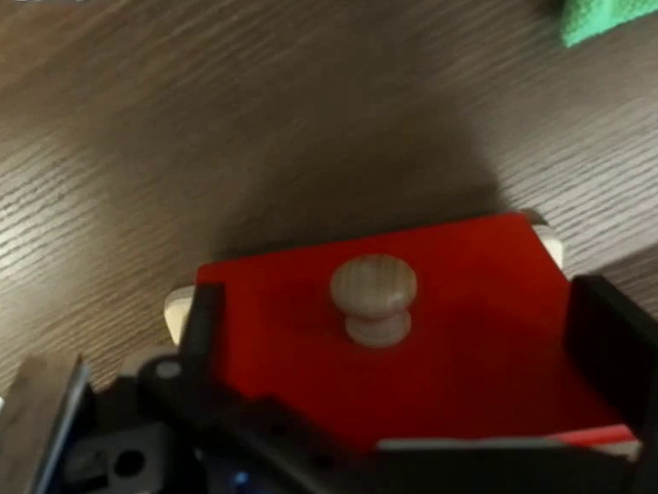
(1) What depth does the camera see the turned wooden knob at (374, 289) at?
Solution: Approx. 17.5 centimetres.
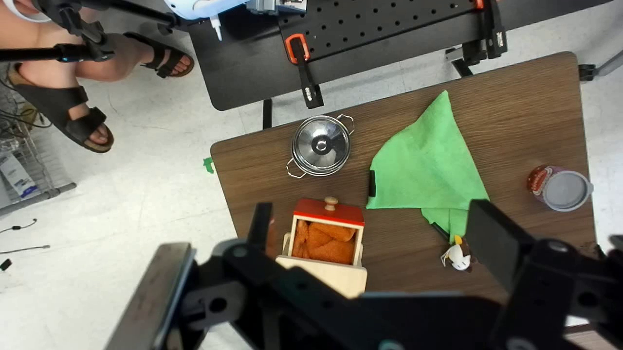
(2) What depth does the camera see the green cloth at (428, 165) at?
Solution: Approx. 58.9 centimetres.
